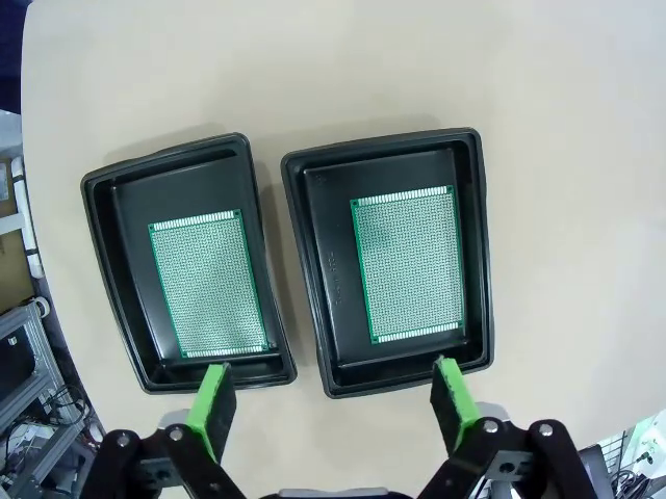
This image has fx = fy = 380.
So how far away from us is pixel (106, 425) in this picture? ~33.0 cm
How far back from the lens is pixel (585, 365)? ~32.0 cm
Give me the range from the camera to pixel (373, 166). ~26.5 cm
